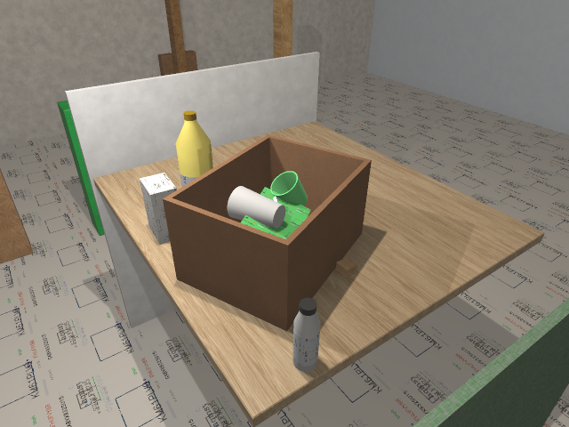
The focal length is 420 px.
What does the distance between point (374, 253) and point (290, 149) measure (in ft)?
1.155

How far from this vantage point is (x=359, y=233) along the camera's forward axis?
1125mm

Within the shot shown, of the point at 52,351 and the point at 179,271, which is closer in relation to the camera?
the point at 179,271

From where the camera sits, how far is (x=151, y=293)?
175.9cm

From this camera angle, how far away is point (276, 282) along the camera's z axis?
80.0 cm

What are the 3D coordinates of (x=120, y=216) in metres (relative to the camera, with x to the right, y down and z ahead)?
(-0.470, 0.009, 1.206)

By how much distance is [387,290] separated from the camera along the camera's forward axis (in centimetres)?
96.0

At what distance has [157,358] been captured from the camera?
1.658 metres

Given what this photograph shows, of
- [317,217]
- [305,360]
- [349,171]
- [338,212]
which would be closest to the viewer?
[305,360]

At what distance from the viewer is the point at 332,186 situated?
3.628 ft

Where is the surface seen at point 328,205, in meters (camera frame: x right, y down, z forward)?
(0.090, -0.015, 0.856)

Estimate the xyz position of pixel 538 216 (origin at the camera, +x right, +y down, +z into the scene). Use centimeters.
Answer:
(152.5, 1.9, 252.8)

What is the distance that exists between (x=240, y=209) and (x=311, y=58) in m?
0.995

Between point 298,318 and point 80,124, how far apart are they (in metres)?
0.980

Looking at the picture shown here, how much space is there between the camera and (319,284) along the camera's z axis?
0.953 metres

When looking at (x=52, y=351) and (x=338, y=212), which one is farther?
(x=52, y=351)

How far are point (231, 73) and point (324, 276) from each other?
35.22 inches

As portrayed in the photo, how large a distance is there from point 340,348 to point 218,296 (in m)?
0.289

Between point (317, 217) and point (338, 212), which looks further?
point (338, 212)

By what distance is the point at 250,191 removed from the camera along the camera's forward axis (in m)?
0.947

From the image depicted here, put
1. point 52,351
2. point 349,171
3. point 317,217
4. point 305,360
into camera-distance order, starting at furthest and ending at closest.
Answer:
point 52,351, point 349,171, point 317,217, point 305,360

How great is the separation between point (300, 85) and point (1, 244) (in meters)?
1.655

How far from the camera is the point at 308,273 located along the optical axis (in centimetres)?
87.2
